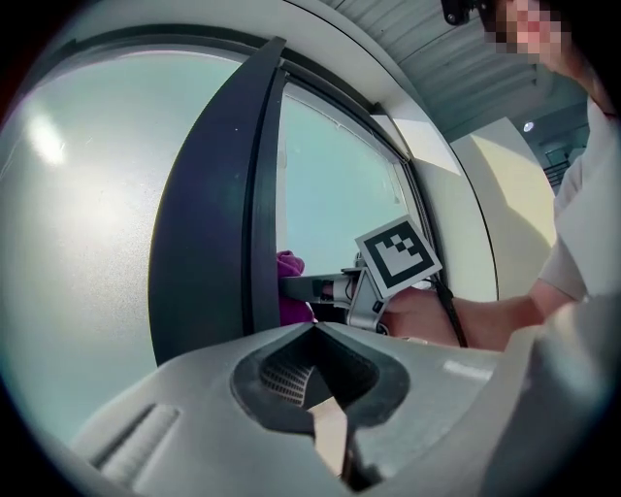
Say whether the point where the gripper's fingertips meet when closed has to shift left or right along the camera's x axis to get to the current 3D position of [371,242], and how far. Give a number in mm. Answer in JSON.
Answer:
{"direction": "right", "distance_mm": 50}

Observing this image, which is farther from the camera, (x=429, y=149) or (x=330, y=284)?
(x=429, y=149)

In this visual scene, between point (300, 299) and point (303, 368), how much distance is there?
9.7cm

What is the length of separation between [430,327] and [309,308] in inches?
6.08

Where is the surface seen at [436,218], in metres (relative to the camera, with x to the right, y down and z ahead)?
(0.695, -0.168, 0.669)

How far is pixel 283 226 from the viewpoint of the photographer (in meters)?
0.279

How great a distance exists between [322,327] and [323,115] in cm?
73.3

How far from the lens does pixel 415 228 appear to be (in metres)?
0.129

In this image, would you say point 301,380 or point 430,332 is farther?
point 430,332

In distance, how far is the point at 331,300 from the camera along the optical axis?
16.1 cm

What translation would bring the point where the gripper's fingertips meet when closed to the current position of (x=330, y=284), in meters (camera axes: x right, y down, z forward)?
(0.012, -0.012, 0.052)

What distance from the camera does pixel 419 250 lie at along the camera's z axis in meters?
0.123

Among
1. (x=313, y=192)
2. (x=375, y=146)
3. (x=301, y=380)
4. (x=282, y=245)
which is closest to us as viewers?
(x=301, y=380)

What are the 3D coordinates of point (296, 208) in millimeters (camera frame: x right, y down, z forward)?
(-36, -88, 310)

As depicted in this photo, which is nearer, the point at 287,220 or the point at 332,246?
the point at 287,220

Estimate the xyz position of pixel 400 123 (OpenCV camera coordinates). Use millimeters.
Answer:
(658, -943, 796)

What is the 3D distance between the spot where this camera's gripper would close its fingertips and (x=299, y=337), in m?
0.031

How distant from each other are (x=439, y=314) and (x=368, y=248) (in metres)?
0.116

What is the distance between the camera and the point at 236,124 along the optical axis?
144 millimetres

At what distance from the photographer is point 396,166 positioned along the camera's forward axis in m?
0.770

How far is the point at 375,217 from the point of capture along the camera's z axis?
50.6 centimetres

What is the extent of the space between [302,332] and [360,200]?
1.548ft

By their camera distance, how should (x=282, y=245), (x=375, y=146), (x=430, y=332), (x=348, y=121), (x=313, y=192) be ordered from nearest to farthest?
(x=430, y=332) → (x=282, y=245) → (x=313, y=192) → (x=348, y=121) → (x=375, y=146)

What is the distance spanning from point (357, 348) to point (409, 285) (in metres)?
0.084

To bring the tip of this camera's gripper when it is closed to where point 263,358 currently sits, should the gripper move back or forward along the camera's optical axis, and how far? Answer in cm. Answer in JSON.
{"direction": "back", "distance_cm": 5.2}

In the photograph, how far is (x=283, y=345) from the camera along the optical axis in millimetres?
72

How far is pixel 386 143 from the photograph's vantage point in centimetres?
61.9
